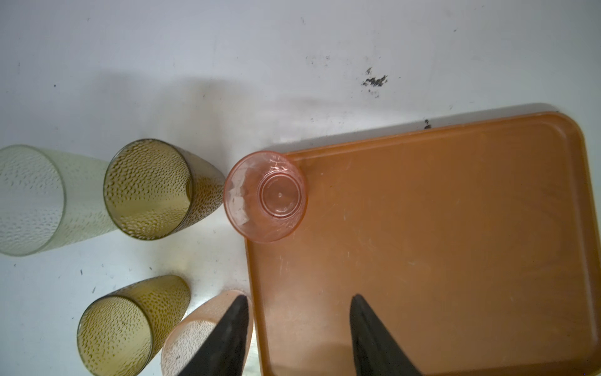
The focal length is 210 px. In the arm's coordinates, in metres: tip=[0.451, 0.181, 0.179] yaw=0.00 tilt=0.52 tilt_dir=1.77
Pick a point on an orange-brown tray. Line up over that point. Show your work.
Orange-brown tray: at (449, 225)
Where the gripper would land: (312, 236)
Offset right in the picture ≈ 0.156 m
Offset up in the picture ≈ 0.014 m
Picture right, in the arm's axes = (cos(yaw), sin(yaw)) = (cos(0.00), sin(0.00)) = (1.000, 0.000)
Picture up, in the arm's axes = (-sin(yaw), cos(yaw)) = (0.000, 1.000)
Move = offset right * picture right + offset up * picture up = 0.156 * (1.000, 0.000) + 0.014 * (0.000, 1.000) = (0.156, 0.014) m
New position = tip + move = (0.451, 0.181) + (0.156, 0.014) = (0.607, 0.195) m
Distance to move = sqrt(0.156^2 + 0.014^2) = 0.157 m
Lined up before moving (within 0.02 m)? 0.157 >= 0.02, so no
